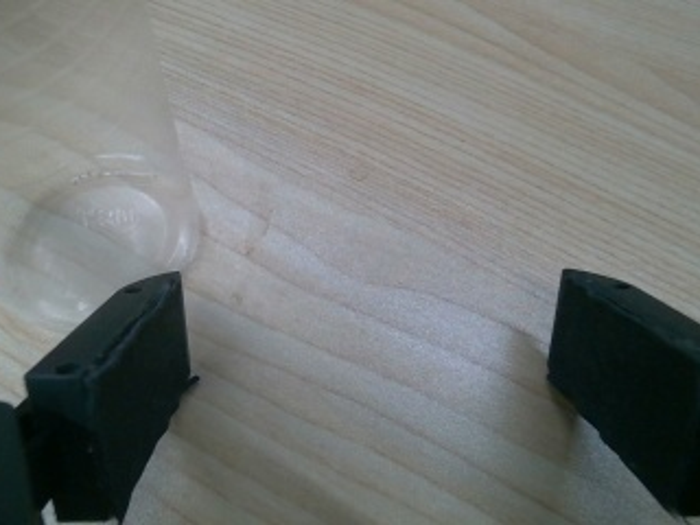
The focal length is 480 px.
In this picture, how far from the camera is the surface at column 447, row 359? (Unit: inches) 4.1 in.
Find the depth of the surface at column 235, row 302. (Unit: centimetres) 10.9 cm.
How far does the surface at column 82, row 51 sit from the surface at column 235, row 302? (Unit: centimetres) 10.7 cm.
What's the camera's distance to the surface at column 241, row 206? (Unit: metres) 0.122 m.
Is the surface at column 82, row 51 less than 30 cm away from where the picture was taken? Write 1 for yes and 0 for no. 1
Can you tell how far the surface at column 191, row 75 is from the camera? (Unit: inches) 5.7 in.
